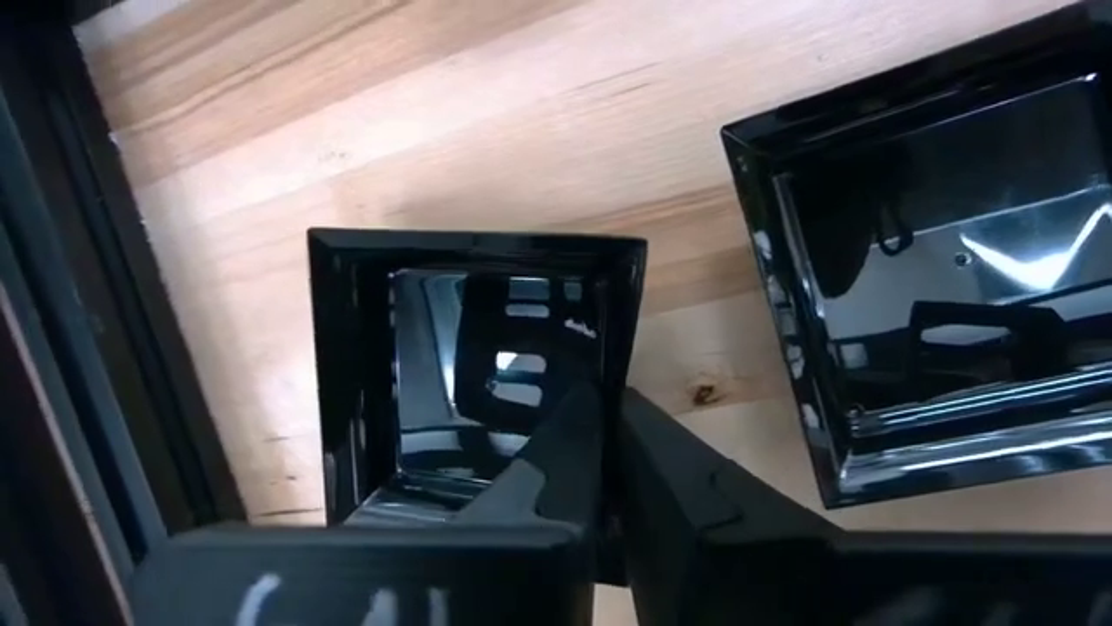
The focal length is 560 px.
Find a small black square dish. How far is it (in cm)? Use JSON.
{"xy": [925, 188], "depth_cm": 8.6}
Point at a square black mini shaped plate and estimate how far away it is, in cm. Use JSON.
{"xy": [469, 320], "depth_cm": 10.6}
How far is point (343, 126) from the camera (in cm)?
10.4
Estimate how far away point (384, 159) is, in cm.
10.4
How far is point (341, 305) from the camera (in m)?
0.103
